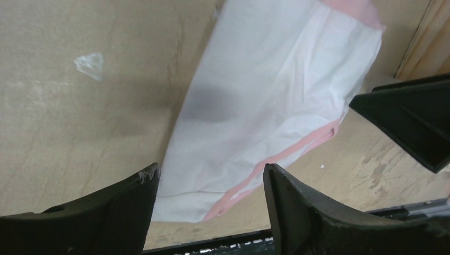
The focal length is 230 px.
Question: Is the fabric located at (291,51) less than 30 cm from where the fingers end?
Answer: yes

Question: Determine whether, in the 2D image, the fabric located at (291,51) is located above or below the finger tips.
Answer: above

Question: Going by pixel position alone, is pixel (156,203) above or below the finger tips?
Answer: below

